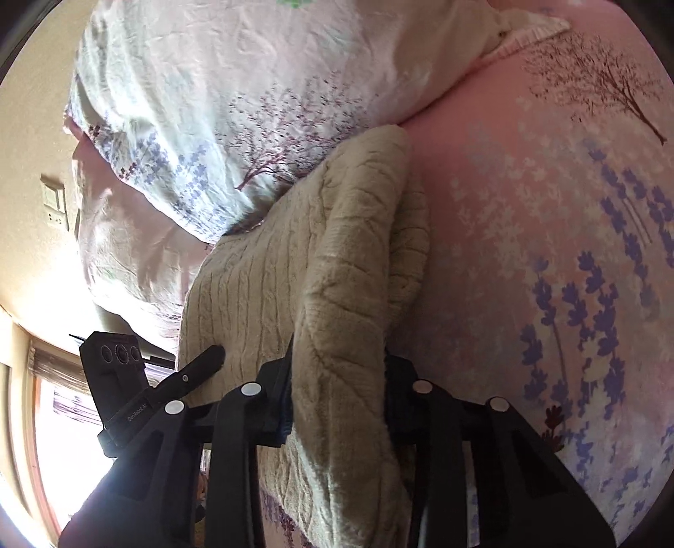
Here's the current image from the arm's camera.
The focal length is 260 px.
From the lens, the spot at (279, 73) is about 131 mm away.
The Euclidean distance from the spot at (279, 73) to the pink sheet near (548, 211) measures 174 mm.
Relative to the spot at (441, 98), the spot at (204, 285) is further back by 62 mm.
Seen from the camera, the pink sheet near (548, 211) lies at a depth of 85 mm.
A straight line from the spot at (516, 198) to the spot at (174, 228) would be 405 mm long.
From the lens, the spot at (318, 310) is about 87 mm away.
Measured point to point, the spot at (442, 74) and the spot at (441, 98) are 23 mm apart.
